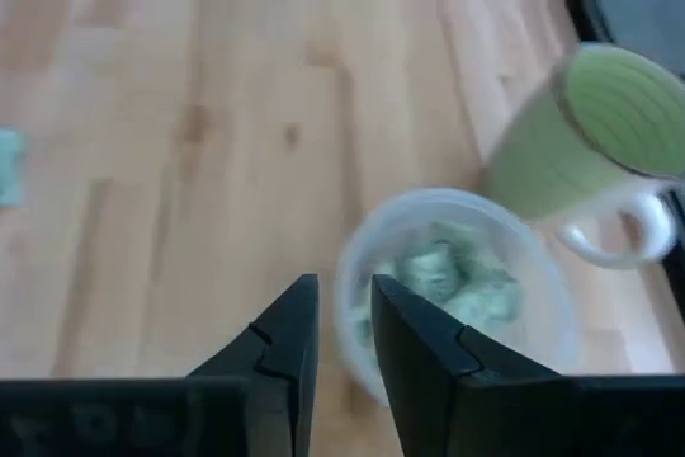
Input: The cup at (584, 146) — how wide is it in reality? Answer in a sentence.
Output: Width-wise, the cup at (584, 146) comes in at 8.2 cm.
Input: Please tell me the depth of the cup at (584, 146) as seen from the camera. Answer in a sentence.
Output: The distance between the lens and the cup at (584, 146) is 20.1 cm.
